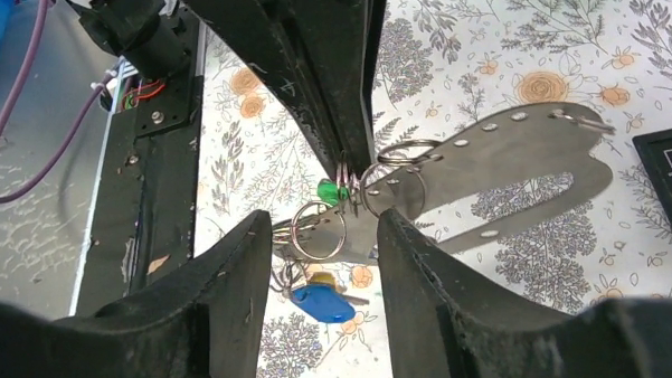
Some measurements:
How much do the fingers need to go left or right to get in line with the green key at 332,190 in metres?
right by 0.003 m
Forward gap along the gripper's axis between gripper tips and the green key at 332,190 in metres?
0.023 m
